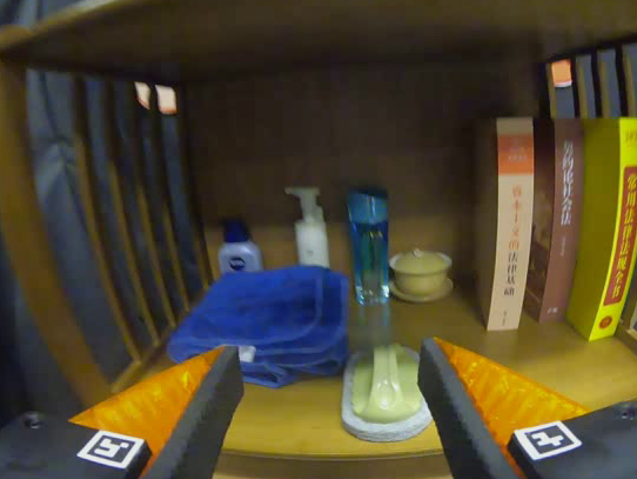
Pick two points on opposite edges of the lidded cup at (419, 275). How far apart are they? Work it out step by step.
True size ≈ 8.8 cm
Edges: (391, 275), (449, 275)
Apparent size = 449 - 391 = 58 px
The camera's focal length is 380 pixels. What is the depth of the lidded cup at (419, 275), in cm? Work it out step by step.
Distance from the camera = focal length * true size / apparent size = 380 * 8.8 / 58 = 57.7 cm
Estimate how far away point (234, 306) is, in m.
0.45
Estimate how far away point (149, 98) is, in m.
0.50
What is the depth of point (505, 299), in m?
0.43
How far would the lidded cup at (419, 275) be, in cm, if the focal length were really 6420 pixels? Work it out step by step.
Distance from the camera = focal length * true size / apparent size = 6420 * 8.8 / 58 = 974.1 cm
